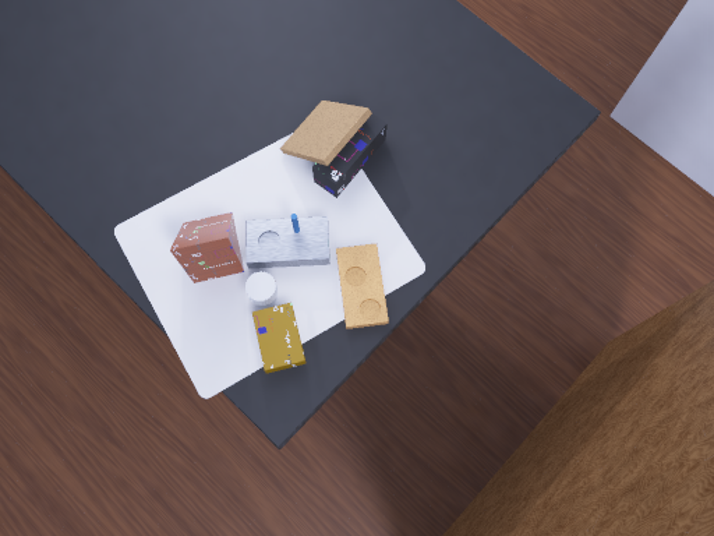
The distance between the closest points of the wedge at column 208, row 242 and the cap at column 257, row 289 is 0.018m.
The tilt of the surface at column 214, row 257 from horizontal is 90°.
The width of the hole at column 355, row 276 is 0.030m.
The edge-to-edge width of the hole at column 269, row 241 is 0.032m.
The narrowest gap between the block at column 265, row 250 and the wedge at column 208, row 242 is 0.006m.
